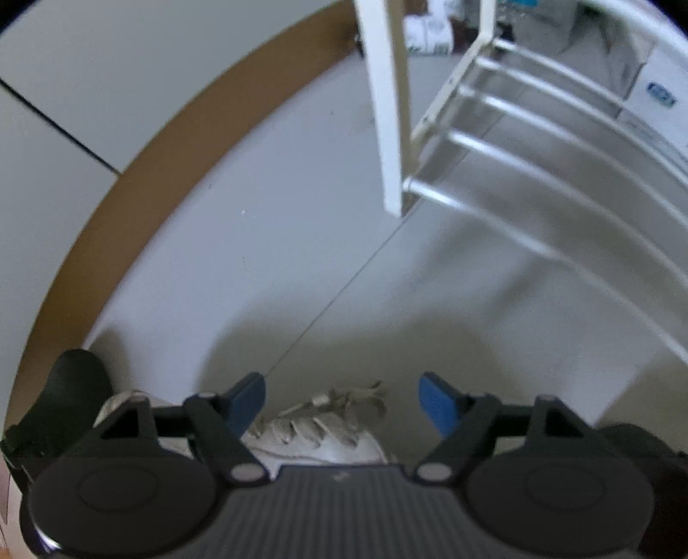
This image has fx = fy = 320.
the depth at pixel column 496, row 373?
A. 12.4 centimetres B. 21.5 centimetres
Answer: B
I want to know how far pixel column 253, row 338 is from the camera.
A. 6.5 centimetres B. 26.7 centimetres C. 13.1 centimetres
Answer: B
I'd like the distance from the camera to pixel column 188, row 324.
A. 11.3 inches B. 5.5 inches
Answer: A
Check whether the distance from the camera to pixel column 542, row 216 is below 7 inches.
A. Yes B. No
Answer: B
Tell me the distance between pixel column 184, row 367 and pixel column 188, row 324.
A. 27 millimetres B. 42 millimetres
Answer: B
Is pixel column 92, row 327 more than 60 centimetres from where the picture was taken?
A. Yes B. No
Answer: B
